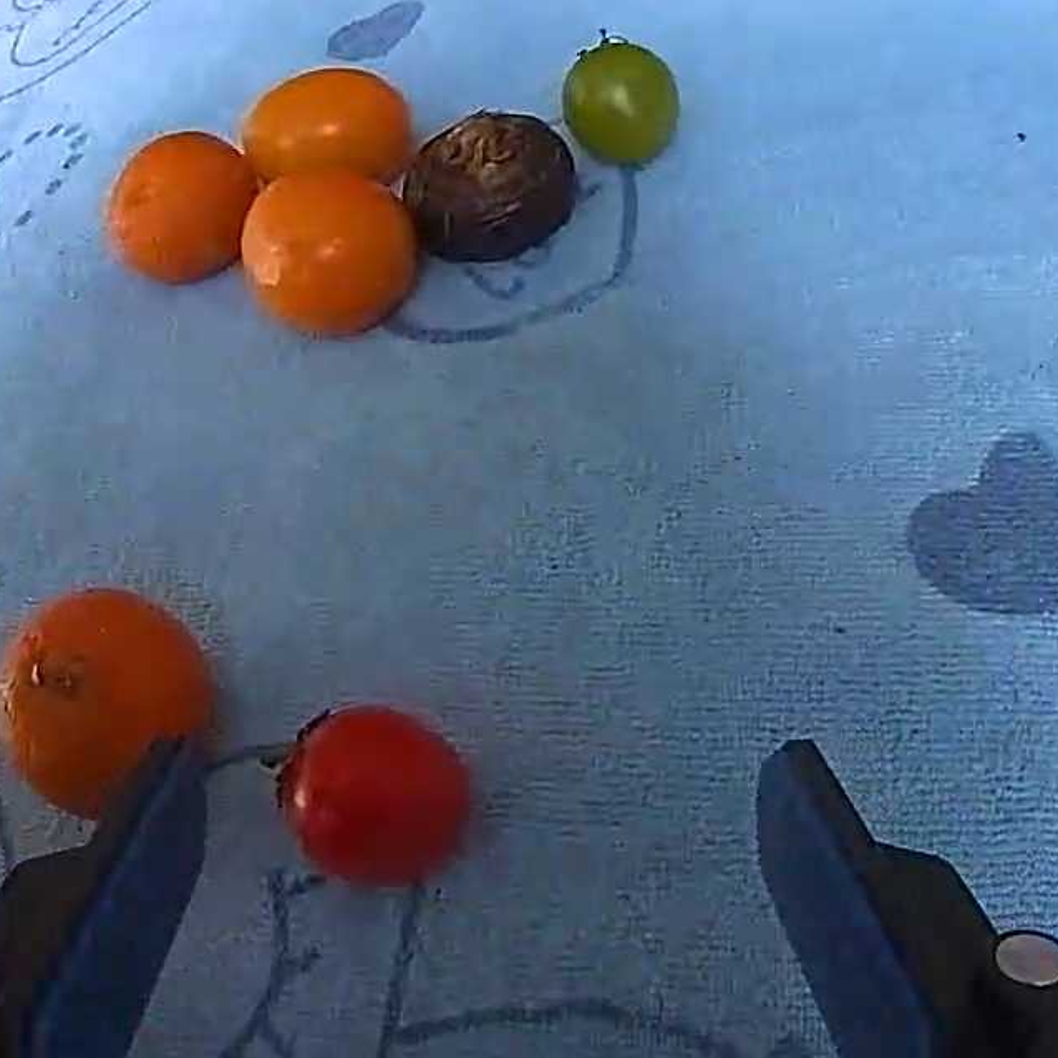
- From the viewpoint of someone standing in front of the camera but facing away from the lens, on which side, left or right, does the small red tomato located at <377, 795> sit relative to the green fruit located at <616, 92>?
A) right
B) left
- B) left
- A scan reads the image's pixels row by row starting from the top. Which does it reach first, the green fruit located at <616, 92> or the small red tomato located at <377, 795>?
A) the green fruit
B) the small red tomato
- A) the green fruit
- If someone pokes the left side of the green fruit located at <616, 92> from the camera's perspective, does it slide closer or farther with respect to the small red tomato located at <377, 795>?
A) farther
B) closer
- A) farther
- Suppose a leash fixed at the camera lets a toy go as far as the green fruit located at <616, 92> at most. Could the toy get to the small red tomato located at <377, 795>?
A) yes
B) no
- A) yes
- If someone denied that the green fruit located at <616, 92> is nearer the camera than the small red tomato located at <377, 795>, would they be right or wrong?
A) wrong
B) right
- B) right
